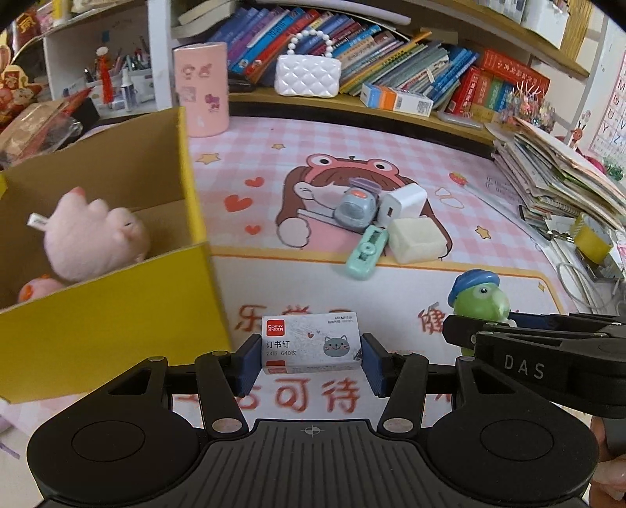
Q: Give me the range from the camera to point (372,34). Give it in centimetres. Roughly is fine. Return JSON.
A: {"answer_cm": 46}
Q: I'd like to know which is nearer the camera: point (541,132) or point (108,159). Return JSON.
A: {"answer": "point (108,159)"}
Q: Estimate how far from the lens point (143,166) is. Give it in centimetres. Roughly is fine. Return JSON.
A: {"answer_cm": 26}
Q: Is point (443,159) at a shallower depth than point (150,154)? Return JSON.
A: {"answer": false}
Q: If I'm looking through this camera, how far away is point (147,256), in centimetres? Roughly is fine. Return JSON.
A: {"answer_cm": 26}
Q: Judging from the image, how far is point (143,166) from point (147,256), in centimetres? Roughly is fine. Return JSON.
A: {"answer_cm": 10}
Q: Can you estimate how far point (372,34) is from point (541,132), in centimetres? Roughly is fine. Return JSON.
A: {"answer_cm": 40}
